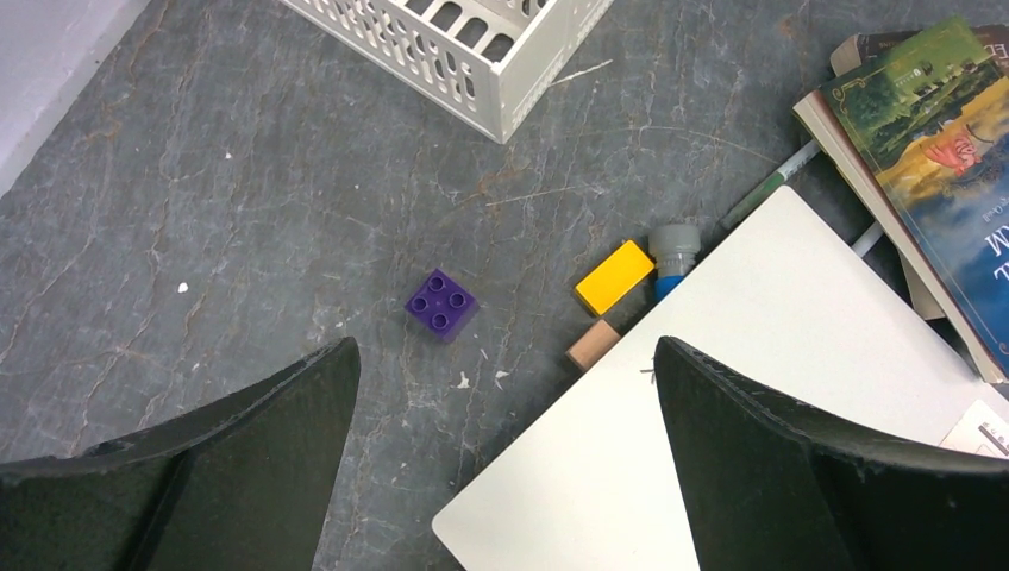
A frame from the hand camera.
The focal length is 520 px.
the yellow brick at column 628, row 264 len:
5 centimeters.
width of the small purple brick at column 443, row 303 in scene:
3 centimeters.
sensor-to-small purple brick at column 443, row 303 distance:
31 centimeters.
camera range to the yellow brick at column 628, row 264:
34 centimeters.
